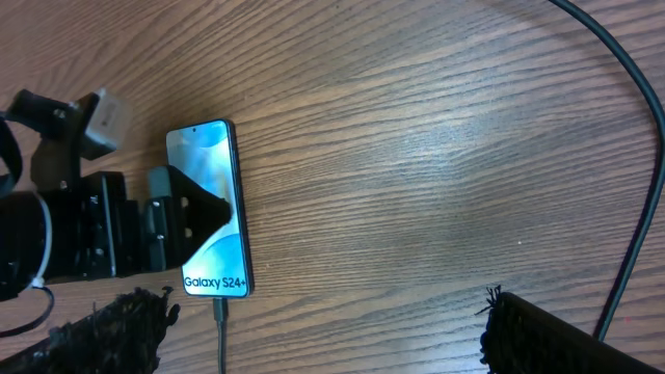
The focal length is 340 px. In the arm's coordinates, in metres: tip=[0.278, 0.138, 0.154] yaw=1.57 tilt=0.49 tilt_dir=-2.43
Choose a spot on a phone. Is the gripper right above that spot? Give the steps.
Phone: pixel (202, 150)
Spot straight below the gripper: (403, 218)
Error right in the picture ~ -0.175 m
Error up in the picture ~ 0.052 m
Picture right, in the arm's axes = (cos(yaw), sin(yaw)) = (cos(1.57), sin(1.57)) = (0.001, 1.000)
Picture up, in the arm's axes = (-sin(yaw), cos(yaw)) = (-1.000, 0.001)
Move = error right * picture right + error up * picture up = -0.175 * (0.001, 1.000) + 0.052 * (-1.000, 0.001) = (-0.052, -0.175) m
Target = tip + move = (0.278, 0.138) + (-0.052, -0.175) = (0.226, -0.037) m
Distance to move = sqrt((-0.052)**2 + (-0.175)**2) = 0.183 m
Lined up (within 0.02 m)? 0.183 >= 0.02, so no
